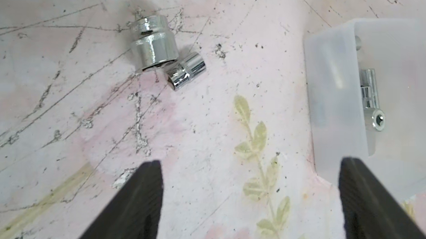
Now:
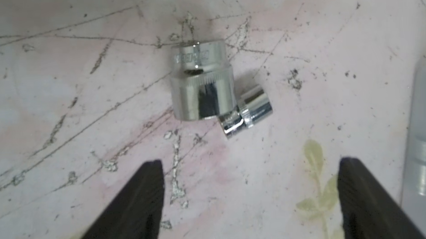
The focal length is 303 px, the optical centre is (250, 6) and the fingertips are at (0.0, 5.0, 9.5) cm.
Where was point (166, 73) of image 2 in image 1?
[125, 50]
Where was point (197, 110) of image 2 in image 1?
[152, 59]
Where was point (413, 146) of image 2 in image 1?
[311, 94]
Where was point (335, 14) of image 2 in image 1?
[241, 4]
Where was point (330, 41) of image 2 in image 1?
[241, 23]
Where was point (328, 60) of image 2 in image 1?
[242, 36]
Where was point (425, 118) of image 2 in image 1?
[314, 72]
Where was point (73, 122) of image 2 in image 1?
[57, 90]
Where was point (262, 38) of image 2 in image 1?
[193, 23]
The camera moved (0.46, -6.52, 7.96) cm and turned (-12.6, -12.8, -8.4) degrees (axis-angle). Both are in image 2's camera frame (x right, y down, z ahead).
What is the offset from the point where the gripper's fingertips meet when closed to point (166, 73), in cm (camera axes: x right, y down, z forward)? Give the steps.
In image 1: (125, 50)
Lens distortion: small
Without the rotation = (125, 50) rotated by (12.6, 12.8, 8.4) degrees = (199, -30)
Parallax in y = -30 - 73 = -103 px
Pixels from centre = -30 - 6 = -36 px
Depth = (focal length × move down - pixels from centre × move ahead) / parallax = (303 × (-6.52) - (-36) × 7.96) / (-103) = (-1975.56 - (-286.56)) / (-103) = -1689 / (-103) = 16.4 cm
Right of the camera ≈ -4.6 cm
Down from the camera ≈ 3.4 cm
Offset = (right, down, depth) - fingertips = (-4.6, 3.4, 16.4) - (0.0, 5.0, 9.5) = (-4.6, -1.6, 6.9) cm
Between the fingers? no
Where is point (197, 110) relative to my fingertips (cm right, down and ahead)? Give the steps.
In image 1: (152, 59)
Lens distortion: small
Without the rotation = (152, 59) rotated by (12.6, 12.8, 8.4) degrees = (222, -18)
Parallax in y = -18 - 110 = -128 px
Pixels from centre = -18 - 6 = -24 px
Depth = (focal length × move down - pixels from centre × move ahead) / parallax = (303 × (-6.52) - (-24) × 7.96) / (-128) = (-1975.56 - (-191.04)) / (-128) = -1784.52 / (-128) = 13.9 cm
Right of the camera ≈ -2.4 cm
Down from the camera ≈ 4.5 cm
Offset = (right, down, depth) - fingertips = (-2.4, 4.5, 13.9) - (0.0, 5.0, 9.5) = (-2.4, -0.5, 4.4) cm
Between the fingers? no
